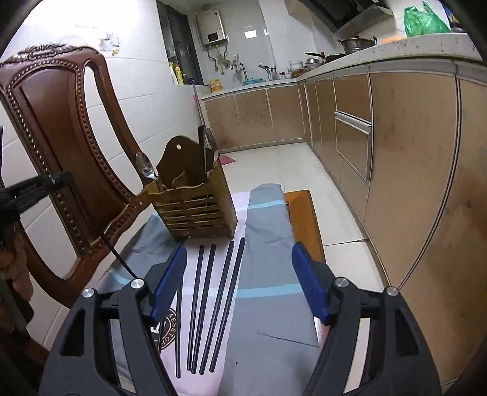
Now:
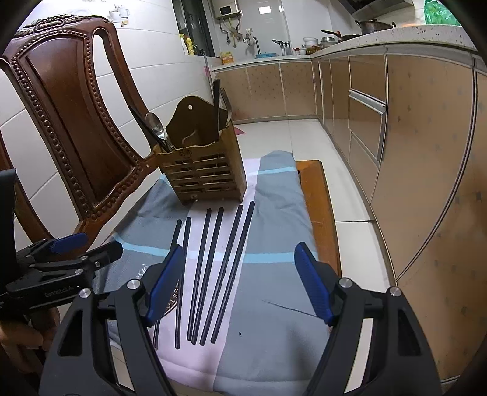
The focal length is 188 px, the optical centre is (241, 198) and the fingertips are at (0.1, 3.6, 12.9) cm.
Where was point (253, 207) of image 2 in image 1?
[243, 243]
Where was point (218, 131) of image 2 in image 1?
[206, 172]
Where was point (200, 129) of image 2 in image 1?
[189, 169]
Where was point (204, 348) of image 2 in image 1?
[203, 377]
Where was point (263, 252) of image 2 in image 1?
[255, 287]
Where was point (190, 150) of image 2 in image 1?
[181, 191]
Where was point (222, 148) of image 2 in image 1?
[211, 188]
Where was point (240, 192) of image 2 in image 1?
[231, 229]
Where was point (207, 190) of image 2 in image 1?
[198, 228]
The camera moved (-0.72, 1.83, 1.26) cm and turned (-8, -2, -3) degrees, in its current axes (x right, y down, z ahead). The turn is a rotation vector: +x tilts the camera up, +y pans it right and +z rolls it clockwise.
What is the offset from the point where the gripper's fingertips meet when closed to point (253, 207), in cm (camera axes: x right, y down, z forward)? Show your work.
Match in image 1: (243, 243)
Lens distortion: small
Without the rotation = (243, 243) rotated by (8, 2, 3) degrees = (248, 216)
Disparity in y = 216 - 207 = 9 px, too small to triangulate
Estimated depth ≈ 32.5 cm
Right of the camera = (x - centre x) · depth / focal length = (253 - 241) · 32.5 / 188 = 2.1 cm
Down from the camera = (y - centre y) · depth / focal length = (207 - 198) · 32.5 / 188 = 1.6 cm
From the fingertips = (right, down, depth) - fingertips = (2.1, 1.6, 32.5) - (0.1, 3.6, 12.9) = (2.0, -2.0, 19.6) cm
Would closing now pinch that exact spot? no
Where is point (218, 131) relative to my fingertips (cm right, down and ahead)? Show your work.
Match in image 1: (206, 172)
Lens distortion: too large to triangulate
Estimated depth ≈ 26.9 cm
Right of the camera ≈ -3.4 cm
Down from the camera ≈ -10.1 cm
From the fingertips = (right, down, depth) - fingertips = (-3.4, -10.1, 26.9) - (0.1, 3.6, 12.9) = (-3.5, -13.7, 14.0) cm
Would closing now pinch that exact spot? no
